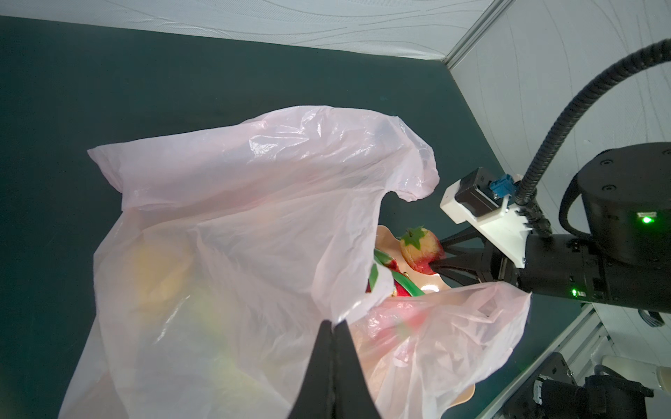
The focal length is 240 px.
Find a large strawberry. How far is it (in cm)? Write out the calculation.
Pixel: (423, 250)
Edges: (409, 265), (434, 235)
Apparent span = sqrt((434 - 409)^2 + (265 - 235)^2) = 39 px
Physical span: about 5.1 cm
Depth = focal length * physical span / apparent span = 240 * 5.1 / 39 = 31.4 cm
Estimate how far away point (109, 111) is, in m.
0.324
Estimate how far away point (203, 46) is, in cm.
41.5
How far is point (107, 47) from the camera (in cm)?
35.3
